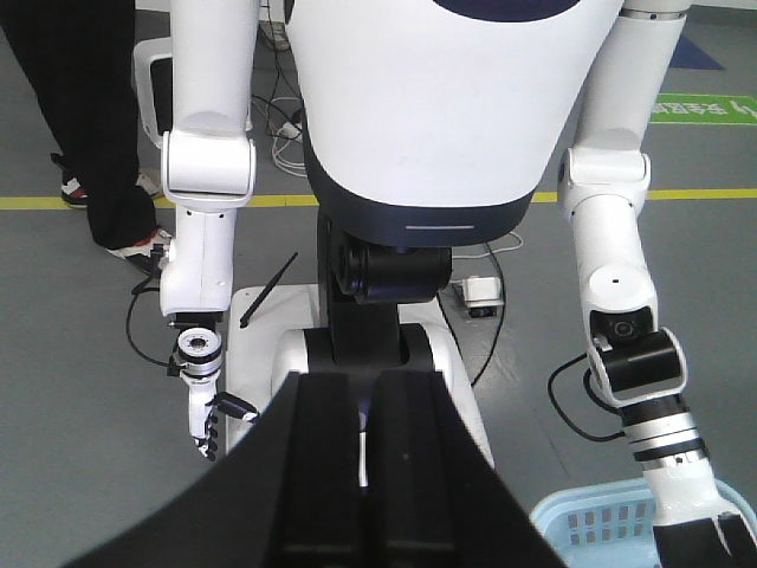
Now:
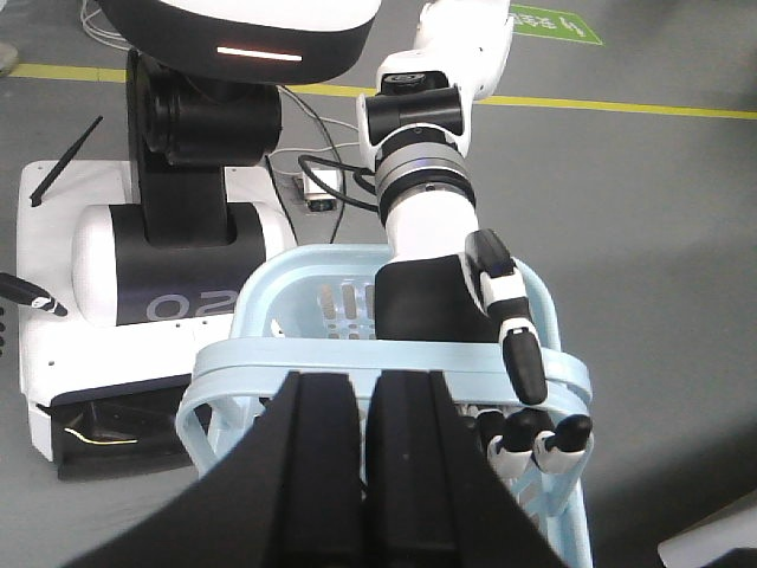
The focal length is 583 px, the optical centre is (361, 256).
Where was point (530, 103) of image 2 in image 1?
[702, 195]
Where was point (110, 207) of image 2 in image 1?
[304, 331]
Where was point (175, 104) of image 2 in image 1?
[365, 257]
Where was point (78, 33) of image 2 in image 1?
[270, 166]
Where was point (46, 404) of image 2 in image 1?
hidden
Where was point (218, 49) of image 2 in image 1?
[406, 226]
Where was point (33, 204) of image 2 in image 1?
[242, 325]
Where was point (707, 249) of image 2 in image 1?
out of view
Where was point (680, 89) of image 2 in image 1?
out of view
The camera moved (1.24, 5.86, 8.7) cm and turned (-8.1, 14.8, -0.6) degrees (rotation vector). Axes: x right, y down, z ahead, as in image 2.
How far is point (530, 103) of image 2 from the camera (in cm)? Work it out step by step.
In image 1: (702, 195)
Lens distortion: small
Corrected for the turn = (702, 195) rotated by (8.1, -14.8, 0.6) degrees = (529, 123)
Shift in y = 123 - 103 = 20 px
Pixels from centre = 123 - 256 = -133 px
Depth = (focal length × move down - pixels from centre × move ahead) / shift = (583 × 5.86 - (-133) × 8.7) / 20 = (3416.38 - (-1157.1)) / 20 = 4573.48 / 20 = 228.7 cm
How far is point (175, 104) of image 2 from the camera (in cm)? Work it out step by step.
In image 1: (365, 257)
Lens distortion: small
Corrected for the turn = (365, 257) rotated by (8.1, -14.8, 0.6) degrees = (211, 171)
Shift in y = 171 - 104 = 67 px
Pixels from centre = 171 - 256 = -85 px
Depth = (focal length × move down - pixels from centre × move ahead) / shift = (583 × 5.86 - (-85) × 8.7) / 67 = (3416.38 - (-739.5)) / 67 = 4155.88 / 67 = 62.0 cm
